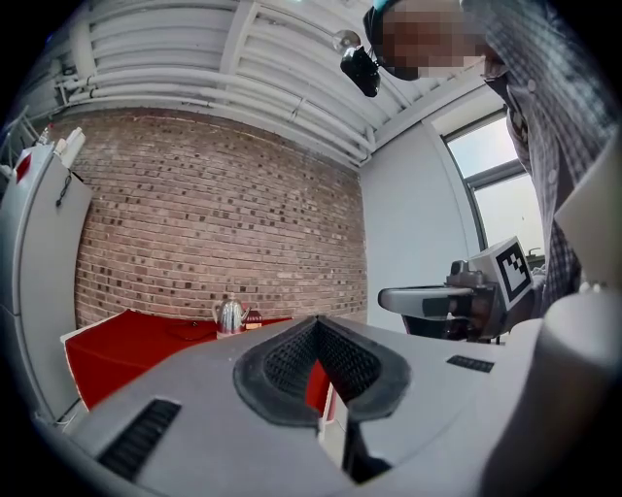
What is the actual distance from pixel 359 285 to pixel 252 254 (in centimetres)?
112.7

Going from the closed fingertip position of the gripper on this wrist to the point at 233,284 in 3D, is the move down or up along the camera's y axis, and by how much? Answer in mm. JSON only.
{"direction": "down", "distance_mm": 213}

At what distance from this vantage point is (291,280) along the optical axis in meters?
1.148

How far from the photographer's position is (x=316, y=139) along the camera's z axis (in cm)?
135.8

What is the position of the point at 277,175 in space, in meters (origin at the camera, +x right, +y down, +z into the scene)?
(-0.320, -0.644, 1.237)

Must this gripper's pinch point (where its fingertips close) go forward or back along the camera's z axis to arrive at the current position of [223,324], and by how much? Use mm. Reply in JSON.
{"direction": "forward", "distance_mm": 497}

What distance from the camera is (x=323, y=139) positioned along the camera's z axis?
4.592ft

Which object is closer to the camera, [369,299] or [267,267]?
[267,267]

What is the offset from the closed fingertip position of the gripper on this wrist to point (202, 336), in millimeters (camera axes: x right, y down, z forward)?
(-557, 397, 454)

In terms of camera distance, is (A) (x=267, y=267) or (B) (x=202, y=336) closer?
(B) (x=202, y=336)

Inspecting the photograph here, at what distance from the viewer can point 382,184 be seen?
5.120ft

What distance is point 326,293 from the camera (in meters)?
1.294

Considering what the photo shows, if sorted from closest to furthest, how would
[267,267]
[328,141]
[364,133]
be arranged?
[267,267]
[328,141]
[364,133]

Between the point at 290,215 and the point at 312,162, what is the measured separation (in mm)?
728

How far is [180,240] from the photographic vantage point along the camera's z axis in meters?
0.780

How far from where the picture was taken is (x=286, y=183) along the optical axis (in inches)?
49.99

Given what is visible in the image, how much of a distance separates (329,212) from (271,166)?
71.5 centimetres

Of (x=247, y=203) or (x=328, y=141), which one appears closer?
(x=247, y=203)

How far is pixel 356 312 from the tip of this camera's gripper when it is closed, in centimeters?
155.2

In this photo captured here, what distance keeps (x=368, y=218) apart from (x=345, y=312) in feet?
3.610

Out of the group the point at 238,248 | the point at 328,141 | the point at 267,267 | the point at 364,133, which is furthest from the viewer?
the point at 364,133

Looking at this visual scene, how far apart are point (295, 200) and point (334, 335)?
130.8cm

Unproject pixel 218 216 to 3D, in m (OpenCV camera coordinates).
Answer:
(-0.675, -0.209, 0.935)

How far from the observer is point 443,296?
0.110 metres

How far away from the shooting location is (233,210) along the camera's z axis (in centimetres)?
100.1

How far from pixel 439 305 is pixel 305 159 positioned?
1667 millimetres

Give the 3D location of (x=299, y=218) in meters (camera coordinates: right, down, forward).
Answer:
(-0.115, -0.242, 1.282)
